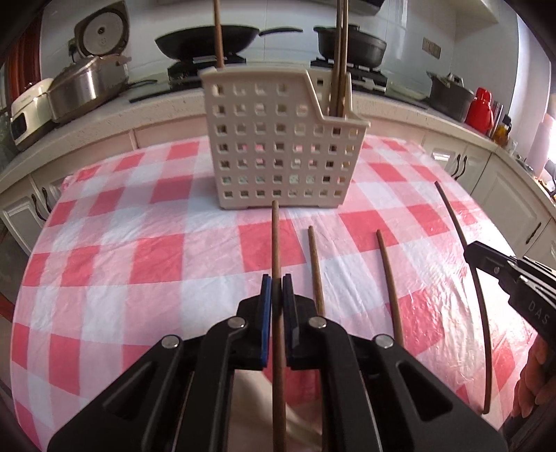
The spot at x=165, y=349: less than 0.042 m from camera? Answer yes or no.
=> No.
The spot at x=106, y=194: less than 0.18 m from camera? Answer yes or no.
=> No.
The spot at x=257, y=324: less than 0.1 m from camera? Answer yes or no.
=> Yes.
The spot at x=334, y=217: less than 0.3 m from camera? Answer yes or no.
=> Yes.
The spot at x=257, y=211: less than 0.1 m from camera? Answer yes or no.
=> No.
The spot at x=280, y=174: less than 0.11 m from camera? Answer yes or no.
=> No.
